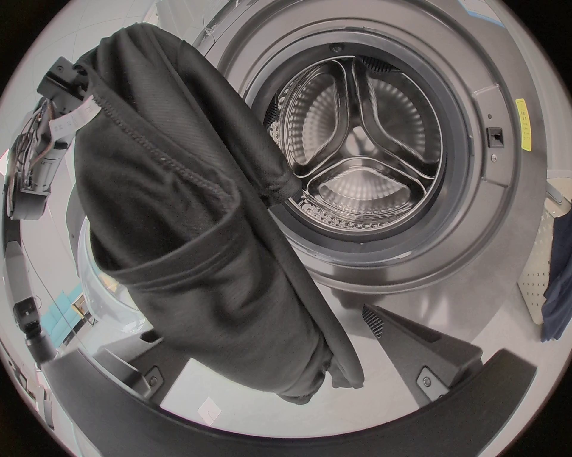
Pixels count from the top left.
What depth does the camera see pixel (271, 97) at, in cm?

19.3 centimeters

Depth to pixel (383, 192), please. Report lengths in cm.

40.9 centimeters

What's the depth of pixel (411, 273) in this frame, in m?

0.191 meters

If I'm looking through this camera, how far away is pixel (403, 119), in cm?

28.3 centimeters

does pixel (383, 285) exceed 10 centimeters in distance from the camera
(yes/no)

yes

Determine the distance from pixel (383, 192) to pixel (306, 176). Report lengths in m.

0.257 meters

